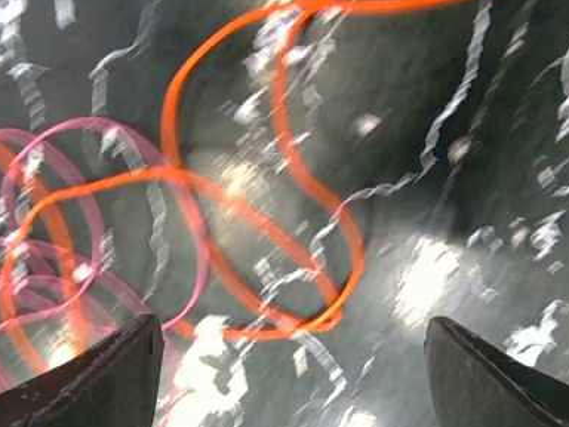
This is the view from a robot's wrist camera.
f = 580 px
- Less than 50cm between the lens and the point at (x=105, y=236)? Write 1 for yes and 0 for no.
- 1
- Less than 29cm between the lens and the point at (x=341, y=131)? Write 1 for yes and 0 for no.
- 1
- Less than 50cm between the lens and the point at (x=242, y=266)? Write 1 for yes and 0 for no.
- 1
